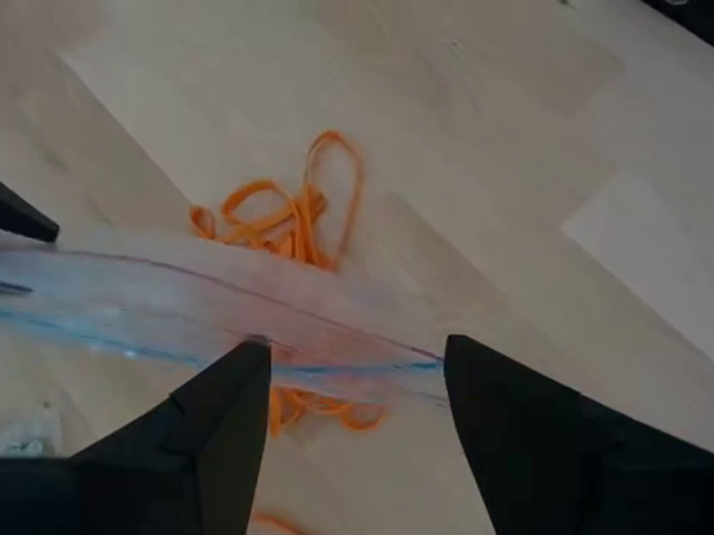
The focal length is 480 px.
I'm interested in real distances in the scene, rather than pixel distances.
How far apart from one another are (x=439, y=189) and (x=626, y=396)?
134 mm

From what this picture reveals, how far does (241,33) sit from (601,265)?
0.797 ft

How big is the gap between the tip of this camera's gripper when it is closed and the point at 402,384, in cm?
14.3

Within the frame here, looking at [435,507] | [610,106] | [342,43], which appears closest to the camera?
[435,507]

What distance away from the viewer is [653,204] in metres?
0.246

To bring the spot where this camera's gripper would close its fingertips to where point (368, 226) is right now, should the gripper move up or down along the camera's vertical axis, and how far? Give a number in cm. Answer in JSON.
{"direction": "up", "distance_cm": 4.2}

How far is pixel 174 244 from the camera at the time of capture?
0.272m

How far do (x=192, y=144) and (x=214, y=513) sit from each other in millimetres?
257

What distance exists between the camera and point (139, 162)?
287mm

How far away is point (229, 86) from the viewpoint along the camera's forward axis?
287 millimetres

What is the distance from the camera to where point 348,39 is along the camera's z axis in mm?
282

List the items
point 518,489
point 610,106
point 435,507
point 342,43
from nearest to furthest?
point 518,489 → point 435,507 → point 610,106 → point 342,43

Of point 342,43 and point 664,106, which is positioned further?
point 342,43

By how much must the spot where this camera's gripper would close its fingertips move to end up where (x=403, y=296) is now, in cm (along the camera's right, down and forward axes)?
(2.2, -0.5, 14.4)

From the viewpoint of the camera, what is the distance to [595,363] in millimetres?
237

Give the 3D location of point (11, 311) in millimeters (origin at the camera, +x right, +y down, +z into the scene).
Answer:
(-213, 27, 278)

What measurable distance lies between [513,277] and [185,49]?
23.9 centimetres

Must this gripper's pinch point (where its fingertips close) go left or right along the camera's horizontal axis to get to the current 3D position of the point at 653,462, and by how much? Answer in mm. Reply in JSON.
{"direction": "right", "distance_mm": 33}

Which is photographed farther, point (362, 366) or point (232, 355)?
point (362, 366)

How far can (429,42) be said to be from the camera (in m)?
0.275

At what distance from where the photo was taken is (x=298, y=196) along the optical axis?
269 mm

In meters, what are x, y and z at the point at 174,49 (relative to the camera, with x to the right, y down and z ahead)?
(-0.116, -0.138, 0.297)

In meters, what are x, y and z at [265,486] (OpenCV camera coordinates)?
(-0.048, 0.115, 0.247)

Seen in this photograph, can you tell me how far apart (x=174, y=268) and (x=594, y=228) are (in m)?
0.223

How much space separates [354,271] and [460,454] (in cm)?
10.5

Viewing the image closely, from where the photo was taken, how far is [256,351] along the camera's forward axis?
9.4 centimetres

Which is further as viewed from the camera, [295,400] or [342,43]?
[342,43]
